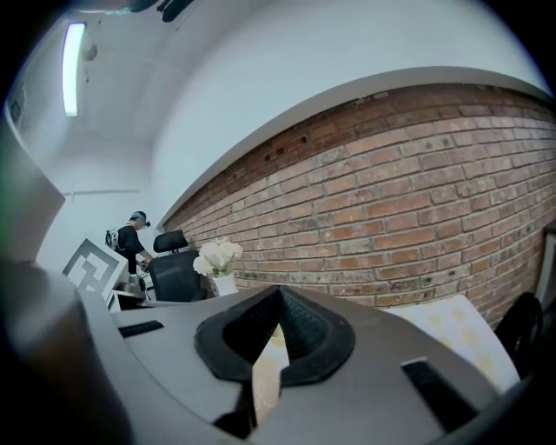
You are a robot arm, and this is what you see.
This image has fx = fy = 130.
<question>Find the difference in distance from the camera, pixel (249, 191) versus pixel (320, 186). Answer in a sentence.</question>
<answer>Pixel (249, 191) sits deeper in the scene than pixel (320, 186), by 20.2 cm.</answer>
<question>dist pixel (393, 205) to pixel (337, 111)? Answer in a sentence.</question>
<answer>The estimated distance from pixel (337, 111) to pixel (393, 205) is 42.6 cm.</answer>
<question>Tell me how far into the scene pixel (260, 235) sits, measured from the camera. Answer in a sentence.</question>
<answer>The range from the camera to pixel (260, 235) is 69.1 cm.</answer>
<question>Which is farther out, pixel (393, 205) or pixel (172, 176)? Answer in a sentence.</question>
<answer>Measured from the camera, the farther of pixel (393, 205) and pixel (172, 176) is pixel (172, 176).</answer>
